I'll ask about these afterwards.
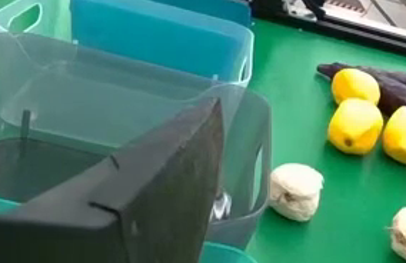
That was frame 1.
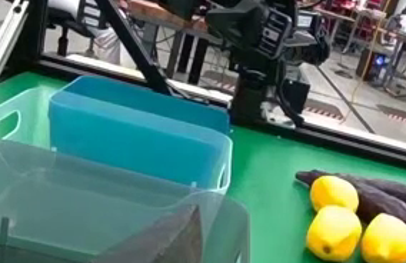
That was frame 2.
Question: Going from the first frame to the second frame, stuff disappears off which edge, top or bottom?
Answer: Bottom

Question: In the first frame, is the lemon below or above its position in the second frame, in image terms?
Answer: Above

